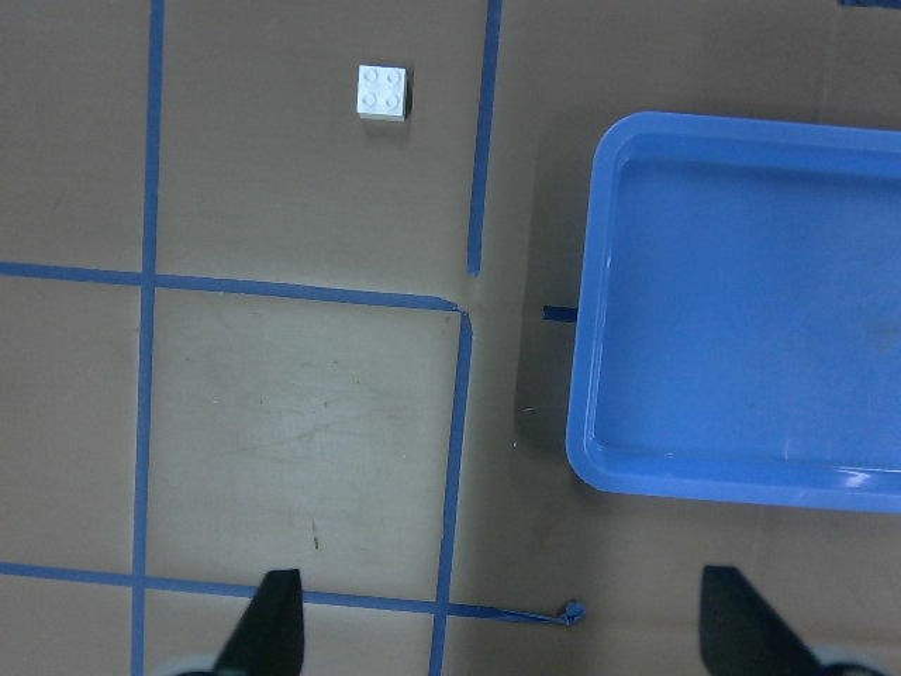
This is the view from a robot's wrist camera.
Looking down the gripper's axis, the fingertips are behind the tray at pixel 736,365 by 12.9 in.
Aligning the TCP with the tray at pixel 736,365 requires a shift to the right.
